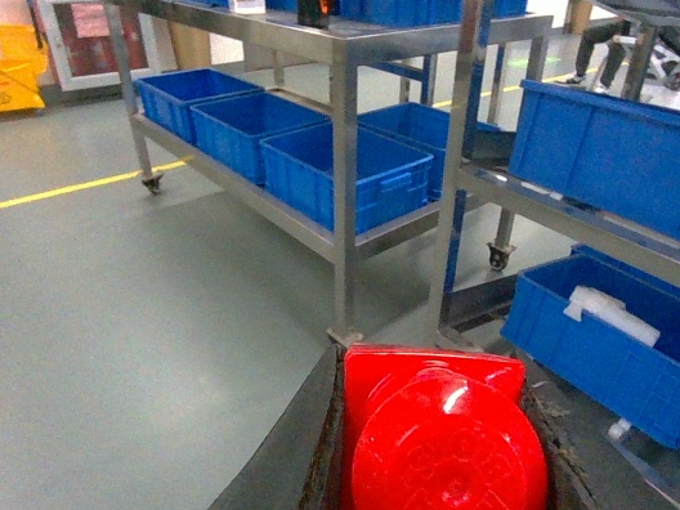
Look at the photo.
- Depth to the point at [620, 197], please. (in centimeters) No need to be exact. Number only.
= 83
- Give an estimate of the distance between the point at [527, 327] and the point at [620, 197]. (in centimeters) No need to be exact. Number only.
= 42
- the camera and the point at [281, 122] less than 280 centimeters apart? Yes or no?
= yes
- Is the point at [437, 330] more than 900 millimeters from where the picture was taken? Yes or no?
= yes
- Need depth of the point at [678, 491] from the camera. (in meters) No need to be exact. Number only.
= 0.88
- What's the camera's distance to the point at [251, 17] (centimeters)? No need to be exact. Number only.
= 137
